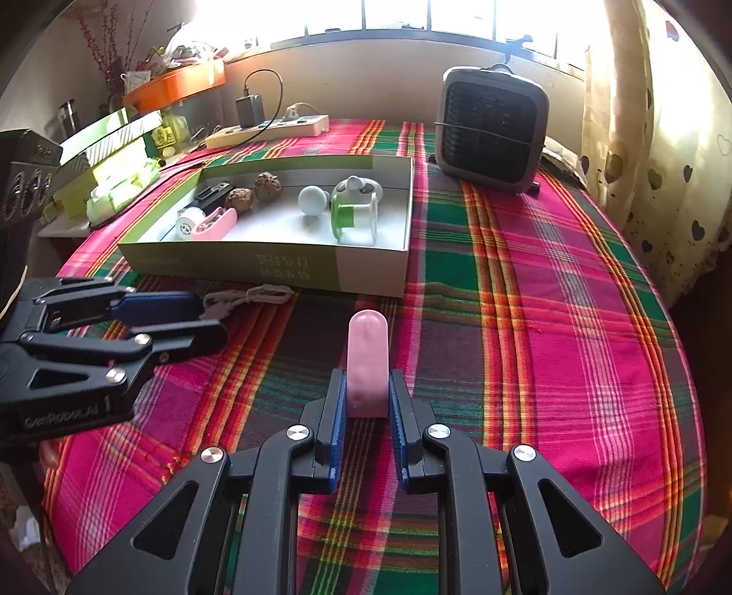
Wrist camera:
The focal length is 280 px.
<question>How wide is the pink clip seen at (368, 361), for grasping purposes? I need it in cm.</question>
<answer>1.8cm</answer>
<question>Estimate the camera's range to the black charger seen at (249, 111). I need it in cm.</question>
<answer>40.5cm</answer>
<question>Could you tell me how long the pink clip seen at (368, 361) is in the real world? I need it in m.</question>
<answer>0.049m</answer>
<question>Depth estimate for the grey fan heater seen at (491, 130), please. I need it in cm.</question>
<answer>21.6cm</answer>
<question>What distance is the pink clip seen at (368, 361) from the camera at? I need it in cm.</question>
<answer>11.7cm</answer>
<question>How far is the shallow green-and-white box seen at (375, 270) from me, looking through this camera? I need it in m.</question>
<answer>0.153m</answer>
